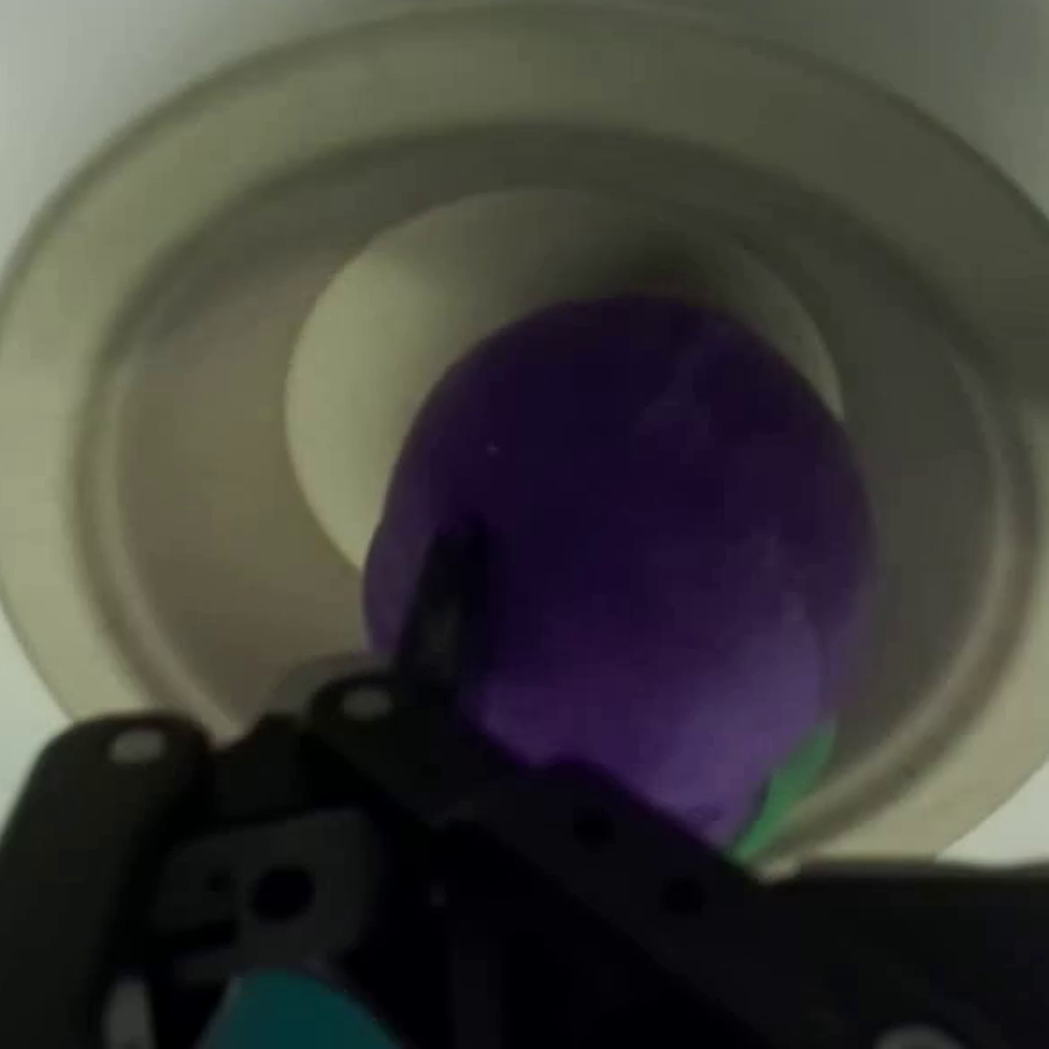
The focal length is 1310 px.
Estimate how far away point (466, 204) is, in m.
0.186
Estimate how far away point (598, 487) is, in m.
0.154
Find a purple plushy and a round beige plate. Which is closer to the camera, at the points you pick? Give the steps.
Purple plushy: pixel (643, 477), depth ≈ 15.4 cm
Round beige plate: pixel (40, 443), depth ≈ 18.3 cm
Comparison: 15.4 < 18.3
Closer to the camera: purple plushy
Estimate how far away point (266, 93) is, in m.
0.160
